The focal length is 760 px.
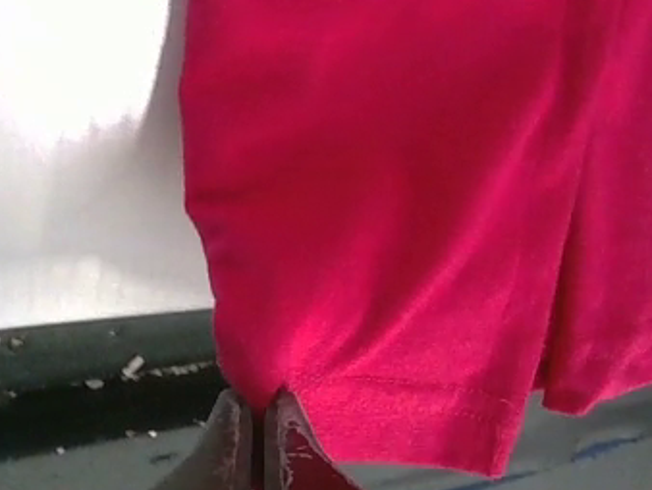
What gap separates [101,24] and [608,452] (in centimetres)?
29.8

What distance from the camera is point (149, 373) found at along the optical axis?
0.605 feet

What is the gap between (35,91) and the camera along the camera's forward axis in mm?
138

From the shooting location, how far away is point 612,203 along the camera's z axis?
23.2 centimetres

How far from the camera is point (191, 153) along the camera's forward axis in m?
0.16

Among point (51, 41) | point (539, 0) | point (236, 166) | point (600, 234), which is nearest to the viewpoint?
point (51, 41)

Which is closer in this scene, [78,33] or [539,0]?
[78,33]

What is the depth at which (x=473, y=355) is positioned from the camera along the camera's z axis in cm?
20.6

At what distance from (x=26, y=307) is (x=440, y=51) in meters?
0.11

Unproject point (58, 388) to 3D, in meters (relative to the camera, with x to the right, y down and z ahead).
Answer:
(-0.064, 0.034, 0.171)

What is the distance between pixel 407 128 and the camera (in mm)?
184

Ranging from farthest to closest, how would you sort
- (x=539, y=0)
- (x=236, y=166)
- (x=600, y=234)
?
(x=600, y=234) → (x=539, y=0) → (x=236, y=166)

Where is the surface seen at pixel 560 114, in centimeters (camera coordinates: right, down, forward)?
(6.1, -3.4, 20.5)

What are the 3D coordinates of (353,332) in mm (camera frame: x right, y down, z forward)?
(7, 21, 181)

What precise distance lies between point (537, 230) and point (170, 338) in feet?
0.35

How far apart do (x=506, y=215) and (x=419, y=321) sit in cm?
3.8

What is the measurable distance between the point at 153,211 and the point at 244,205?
0.02m

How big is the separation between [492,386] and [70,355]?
0.11m

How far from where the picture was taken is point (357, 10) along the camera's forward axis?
0.17 meters

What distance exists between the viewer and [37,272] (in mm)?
153

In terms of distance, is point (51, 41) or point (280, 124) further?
point (280, 124)

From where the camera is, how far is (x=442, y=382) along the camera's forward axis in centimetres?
19.9

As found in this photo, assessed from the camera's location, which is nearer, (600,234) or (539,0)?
(539,0)
